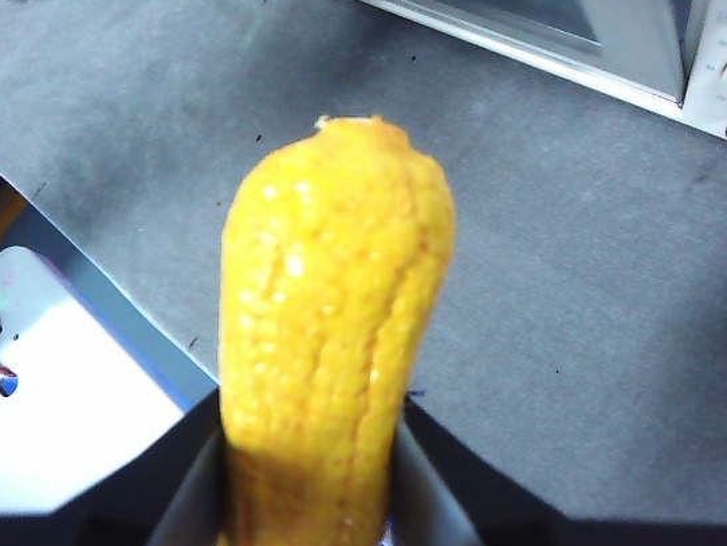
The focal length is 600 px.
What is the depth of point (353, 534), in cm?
10.5
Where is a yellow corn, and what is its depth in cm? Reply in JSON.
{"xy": [331, 315], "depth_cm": 9.1}
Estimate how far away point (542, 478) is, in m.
0.314
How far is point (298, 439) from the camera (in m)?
0.098
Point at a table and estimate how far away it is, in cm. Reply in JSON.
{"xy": [538, 232], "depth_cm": 35.1}
